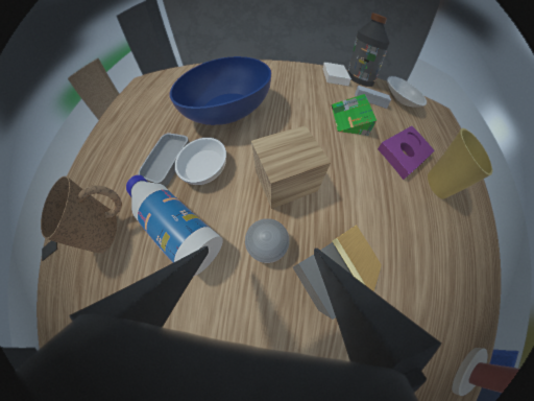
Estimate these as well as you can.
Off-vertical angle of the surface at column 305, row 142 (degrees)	90
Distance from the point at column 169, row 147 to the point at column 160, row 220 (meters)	0.149
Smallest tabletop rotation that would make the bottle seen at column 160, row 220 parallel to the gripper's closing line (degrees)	36
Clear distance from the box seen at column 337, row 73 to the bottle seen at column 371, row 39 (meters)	0.009
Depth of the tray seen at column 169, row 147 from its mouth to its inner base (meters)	0.012
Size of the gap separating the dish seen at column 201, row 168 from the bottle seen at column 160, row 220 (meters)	0.021
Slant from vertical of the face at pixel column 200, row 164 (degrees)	90
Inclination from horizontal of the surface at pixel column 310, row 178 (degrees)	90
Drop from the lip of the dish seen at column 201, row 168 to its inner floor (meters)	0.017
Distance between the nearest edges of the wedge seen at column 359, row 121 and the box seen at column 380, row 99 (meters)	0.030
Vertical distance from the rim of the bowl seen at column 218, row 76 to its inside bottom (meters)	0.060
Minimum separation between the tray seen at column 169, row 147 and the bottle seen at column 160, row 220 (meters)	0.005
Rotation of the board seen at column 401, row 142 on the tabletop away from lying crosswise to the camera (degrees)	30
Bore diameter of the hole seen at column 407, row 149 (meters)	0.028
